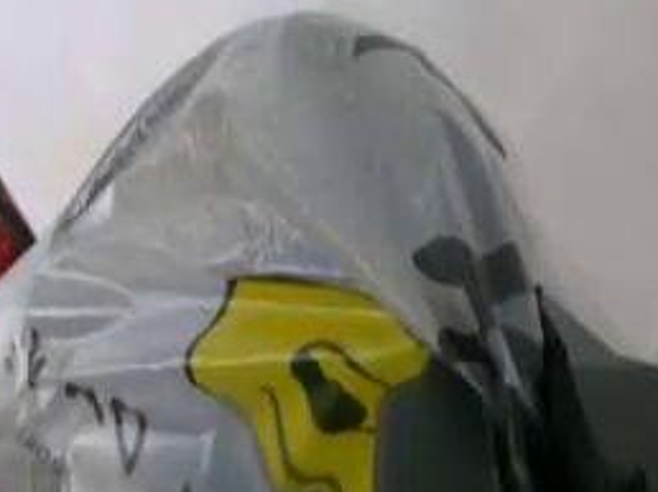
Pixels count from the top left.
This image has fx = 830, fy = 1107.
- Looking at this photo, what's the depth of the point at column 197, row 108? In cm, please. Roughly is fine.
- Depth: 19 cm.
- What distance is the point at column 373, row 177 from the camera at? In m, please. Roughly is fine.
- Approximately 0.15 m.
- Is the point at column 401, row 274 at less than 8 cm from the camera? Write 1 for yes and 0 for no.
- 0
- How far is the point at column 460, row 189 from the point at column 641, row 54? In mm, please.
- 334 mm or so.
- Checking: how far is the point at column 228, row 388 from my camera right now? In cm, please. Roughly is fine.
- 16 cm or so.
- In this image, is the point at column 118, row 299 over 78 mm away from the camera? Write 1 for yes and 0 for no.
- 1
